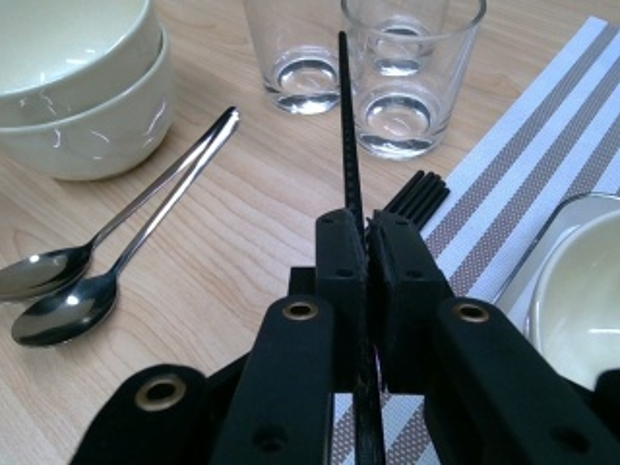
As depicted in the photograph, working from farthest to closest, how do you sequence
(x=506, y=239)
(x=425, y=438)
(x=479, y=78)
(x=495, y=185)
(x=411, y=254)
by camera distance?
(x=479, y=78)
(x=495, y=185)
(x=506, y=239)
(x=425, y=438)
(x=411, y=254)

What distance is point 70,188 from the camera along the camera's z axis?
270mm

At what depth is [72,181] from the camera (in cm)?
25.7

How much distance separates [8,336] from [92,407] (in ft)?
0.210

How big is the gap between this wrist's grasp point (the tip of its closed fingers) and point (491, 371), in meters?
0.057

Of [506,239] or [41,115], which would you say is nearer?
[41,115]

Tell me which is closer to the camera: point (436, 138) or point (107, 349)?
point (107, 349)

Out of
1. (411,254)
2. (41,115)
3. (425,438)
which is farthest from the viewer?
(41,115)

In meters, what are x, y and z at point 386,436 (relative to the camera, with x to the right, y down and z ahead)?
(0.032, 0.085, 0.174)

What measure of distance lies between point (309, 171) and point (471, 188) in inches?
3.88

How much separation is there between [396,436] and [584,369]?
85mm

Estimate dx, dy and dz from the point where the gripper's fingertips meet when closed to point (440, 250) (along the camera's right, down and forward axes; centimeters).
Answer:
(5.7, 0.3, 11.1)

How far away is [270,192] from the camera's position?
25.5 centimetres

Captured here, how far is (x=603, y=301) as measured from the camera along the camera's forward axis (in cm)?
17.0

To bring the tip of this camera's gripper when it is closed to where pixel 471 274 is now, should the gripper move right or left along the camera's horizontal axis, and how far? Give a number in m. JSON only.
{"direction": "right", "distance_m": 0.070}

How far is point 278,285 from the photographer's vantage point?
0.218 metres

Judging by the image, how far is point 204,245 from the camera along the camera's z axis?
0.779 ft

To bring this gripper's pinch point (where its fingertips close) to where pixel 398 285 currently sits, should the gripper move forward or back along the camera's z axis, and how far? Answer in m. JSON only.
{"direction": "back", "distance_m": 0.035}

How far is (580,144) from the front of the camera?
0.259m

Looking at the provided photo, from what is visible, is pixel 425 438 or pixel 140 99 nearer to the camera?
pixel 425 438

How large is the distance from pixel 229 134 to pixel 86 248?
4.49 inches

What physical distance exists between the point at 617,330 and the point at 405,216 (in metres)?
0.111

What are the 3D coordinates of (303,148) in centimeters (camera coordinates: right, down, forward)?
(-0.4, -5.5, 27.6)

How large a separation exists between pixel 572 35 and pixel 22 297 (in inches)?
16.31

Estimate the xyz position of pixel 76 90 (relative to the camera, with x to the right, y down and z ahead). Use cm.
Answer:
(-10.9, -6.7, 20.0)

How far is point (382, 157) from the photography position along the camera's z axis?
265 mm

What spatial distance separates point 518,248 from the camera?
21.9 cm
